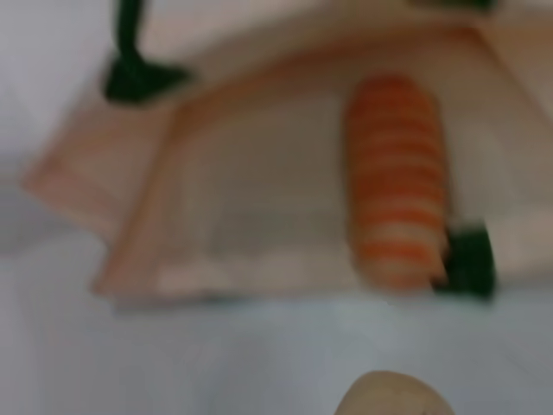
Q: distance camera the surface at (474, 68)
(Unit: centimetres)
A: 35.5 cm
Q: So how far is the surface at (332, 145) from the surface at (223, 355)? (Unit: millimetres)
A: 153 mm
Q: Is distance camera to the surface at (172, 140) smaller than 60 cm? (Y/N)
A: Y
